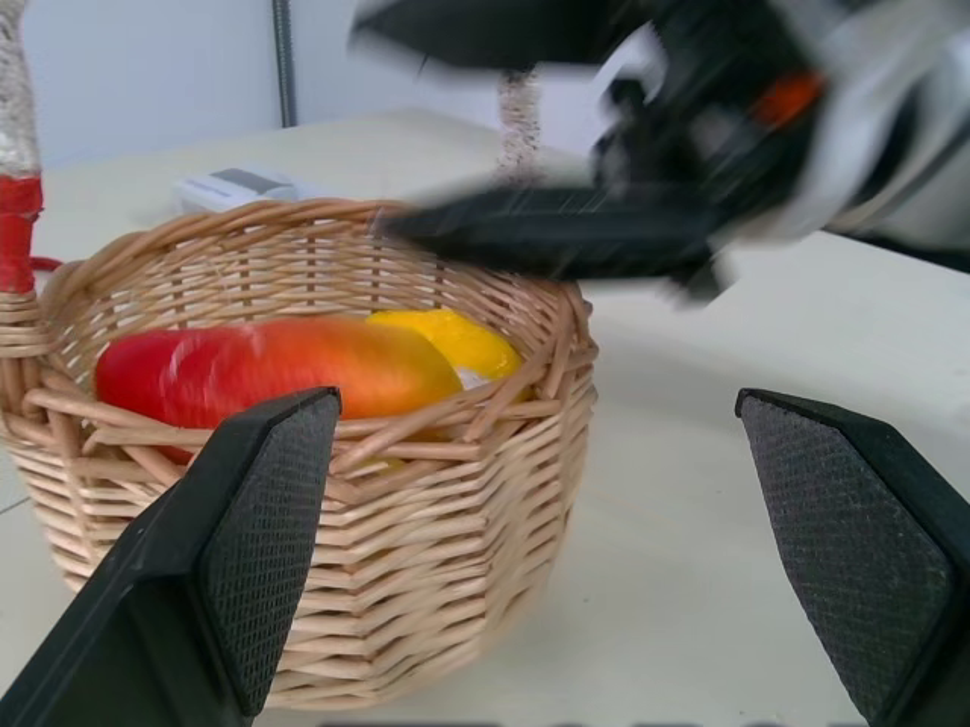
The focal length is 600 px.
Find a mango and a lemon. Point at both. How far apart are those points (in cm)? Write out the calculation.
Mango: at (281, 373), depth ≈ 18.6 cm
Lemon: at (446, 335), depth ≈ 26.8 cm
Offset across the image ≈ 4.9 cm
Depth offset = 26.8 - 18.6 = 8.2 cm
Total distance = sqrt(offset across the image^2 + depth offset^2) = sqrt(4.9^2 + 8.2^2) = 9.6 cm
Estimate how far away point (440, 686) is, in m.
0.198
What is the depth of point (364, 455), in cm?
14.6
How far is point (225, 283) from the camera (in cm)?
29.0
